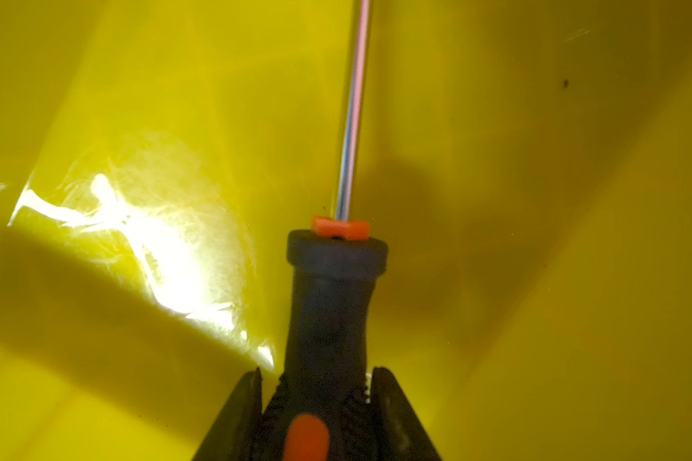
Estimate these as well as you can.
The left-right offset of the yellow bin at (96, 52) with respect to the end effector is 5.9 cm left.
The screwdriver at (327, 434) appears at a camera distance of 7.2 cm.
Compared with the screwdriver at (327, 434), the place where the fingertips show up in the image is higher.
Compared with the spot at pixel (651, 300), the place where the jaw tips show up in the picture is lower.
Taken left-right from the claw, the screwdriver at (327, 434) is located 0.4 cm right.
